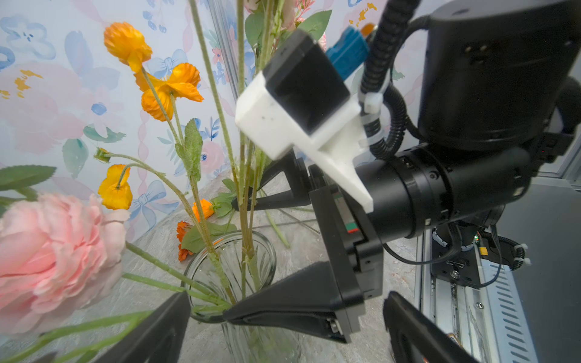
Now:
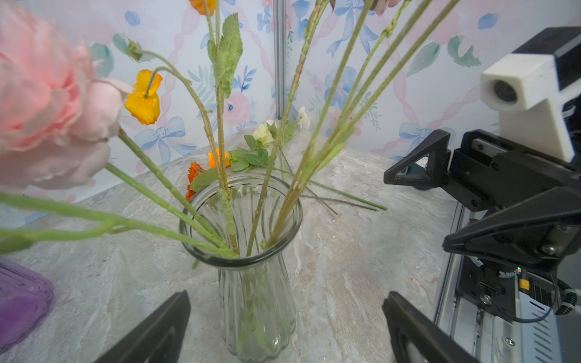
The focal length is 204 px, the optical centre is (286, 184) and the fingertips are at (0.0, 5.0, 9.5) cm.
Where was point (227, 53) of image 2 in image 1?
[191, 148]
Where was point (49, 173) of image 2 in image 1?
[88, 299]
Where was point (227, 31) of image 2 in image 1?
[188, 133]
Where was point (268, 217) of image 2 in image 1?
[253, 262]
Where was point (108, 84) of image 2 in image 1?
[114, 222]
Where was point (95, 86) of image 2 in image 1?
[106, 227]
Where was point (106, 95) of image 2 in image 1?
[115, 231]
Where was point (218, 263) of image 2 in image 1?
[219, 320]
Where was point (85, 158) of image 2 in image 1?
[108, 278]
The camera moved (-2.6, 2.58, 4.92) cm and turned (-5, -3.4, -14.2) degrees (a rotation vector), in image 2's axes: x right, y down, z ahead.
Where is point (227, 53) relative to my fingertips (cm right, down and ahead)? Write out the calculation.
In image 1: (191, 148)
Lens distortion: small, but non-square pixels can throw off triangulation
Estimated depth ≈ 17.7 cm
Right of the camera ≈ -5.2 cm
Down from the camera ≈ -10.7 cm
Offset = (right, down, depth) - fingertips = (-5.2, -10.7, 17.7) - (0.0, 5.0, 9.5) = (-5.2, -15.7, 8.2) cm
Between the fingers? no
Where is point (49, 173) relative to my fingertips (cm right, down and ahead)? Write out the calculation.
In image 1: (88, 299)
Lens distortion: small, but non-square pixels can throw off triangulation
Estimated depth ≈ 7.8 cm
Right of the camera = (x - centre x) × depth / focal length = (49 - 286) × 7.8 / 204 = -9.1 cm
Down from the camera = (y - centre y) × depth / focal length = (173 - 184) × 7.8 / 204 = -0.4 cm
Offset = (right, down, depth) - fingertips = (-9.1, -0.4, 7.8) - (0.0, 5.0, 9.5) = (-9.1, -5.4, -1.7) cm
Between the fingers? no
